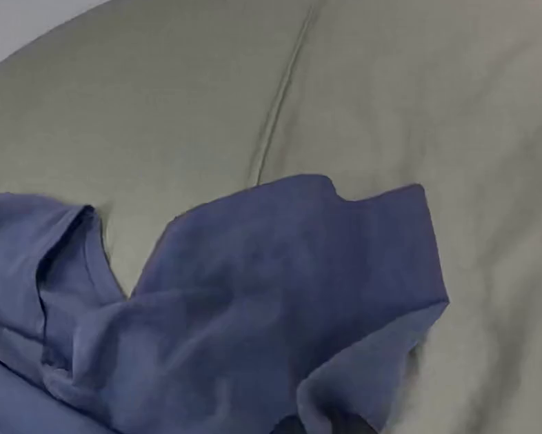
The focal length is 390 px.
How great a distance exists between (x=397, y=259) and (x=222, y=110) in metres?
0.20

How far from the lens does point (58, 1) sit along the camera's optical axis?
0.82 meters

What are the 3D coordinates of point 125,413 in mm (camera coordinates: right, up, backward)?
(-70, -88, -158)

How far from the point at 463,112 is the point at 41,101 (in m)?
0.53

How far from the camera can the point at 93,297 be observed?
8.55 inches

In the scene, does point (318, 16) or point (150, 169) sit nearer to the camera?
point (150, 169)

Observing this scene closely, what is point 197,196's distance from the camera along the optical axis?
0.25 metres

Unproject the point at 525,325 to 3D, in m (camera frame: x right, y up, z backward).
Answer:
(0.111, -0.046, -0.142)

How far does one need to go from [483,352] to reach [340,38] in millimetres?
308

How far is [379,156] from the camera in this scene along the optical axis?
230mm

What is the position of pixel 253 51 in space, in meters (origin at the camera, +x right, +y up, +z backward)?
(-0.020, 0.164, -0.370)

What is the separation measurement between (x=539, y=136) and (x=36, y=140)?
48.3 centimetres

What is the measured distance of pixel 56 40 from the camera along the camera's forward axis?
28.75 inches

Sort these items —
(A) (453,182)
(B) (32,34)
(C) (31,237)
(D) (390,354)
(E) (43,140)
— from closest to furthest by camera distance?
(D) (390,354) → (A) (453,182) → (C) (31,237) → (E) (43,140) → (B) (32,34)

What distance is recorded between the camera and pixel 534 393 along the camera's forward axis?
0.12 m

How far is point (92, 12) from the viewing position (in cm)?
80.1

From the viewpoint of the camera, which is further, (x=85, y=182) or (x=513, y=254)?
(x=85, y=182)

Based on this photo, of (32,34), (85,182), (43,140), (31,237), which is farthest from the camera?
(32,34)

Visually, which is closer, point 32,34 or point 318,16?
point 318,16

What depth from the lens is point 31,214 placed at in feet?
0.94

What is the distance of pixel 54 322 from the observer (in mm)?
211

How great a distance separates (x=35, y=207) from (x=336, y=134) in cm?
24.5

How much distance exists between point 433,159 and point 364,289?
9.9cm
